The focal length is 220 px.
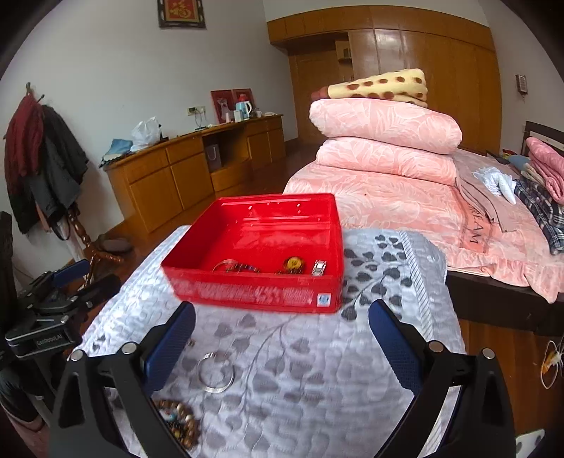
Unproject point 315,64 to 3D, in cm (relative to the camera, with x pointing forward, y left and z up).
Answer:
(291.0, -60.3, 315.1)

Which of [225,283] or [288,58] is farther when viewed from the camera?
[288,58]

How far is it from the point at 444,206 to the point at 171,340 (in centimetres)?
79.5

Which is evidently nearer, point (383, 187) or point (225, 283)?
point (225, 283)

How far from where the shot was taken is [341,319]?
254mm

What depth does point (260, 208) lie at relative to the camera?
1.466ft

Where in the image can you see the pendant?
[294, 263]

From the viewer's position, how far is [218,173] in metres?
1.905

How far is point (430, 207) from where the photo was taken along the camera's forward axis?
593 mm

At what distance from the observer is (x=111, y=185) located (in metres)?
1.399

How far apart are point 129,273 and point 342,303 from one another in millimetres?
1416

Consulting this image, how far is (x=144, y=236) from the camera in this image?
148.4 cm

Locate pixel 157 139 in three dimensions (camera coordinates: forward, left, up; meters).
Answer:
(1.398, 1.002, 0.809)

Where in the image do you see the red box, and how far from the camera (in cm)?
[254,288], 25.2 cm

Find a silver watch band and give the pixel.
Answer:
(320,267)

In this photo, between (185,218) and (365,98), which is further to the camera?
(185,218)

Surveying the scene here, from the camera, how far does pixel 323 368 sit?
0.202 metres

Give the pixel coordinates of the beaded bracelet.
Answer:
(177, 421)

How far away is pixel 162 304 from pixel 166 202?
1.474m

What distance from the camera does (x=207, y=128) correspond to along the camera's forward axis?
1.665m

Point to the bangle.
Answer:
[216, 374]

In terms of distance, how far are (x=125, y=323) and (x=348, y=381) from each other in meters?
0.334
